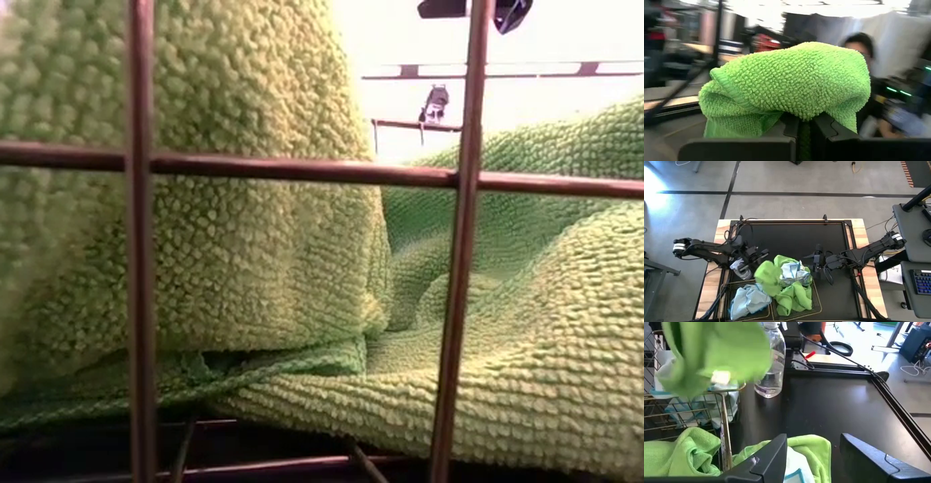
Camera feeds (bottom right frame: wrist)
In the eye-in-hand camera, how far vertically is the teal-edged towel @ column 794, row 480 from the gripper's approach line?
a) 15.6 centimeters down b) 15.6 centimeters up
a)
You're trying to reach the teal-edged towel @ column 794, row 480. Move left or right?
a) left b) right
a)
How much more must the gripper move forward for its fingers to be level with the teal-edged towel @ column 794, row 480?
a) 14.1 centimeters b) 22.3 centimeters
a)
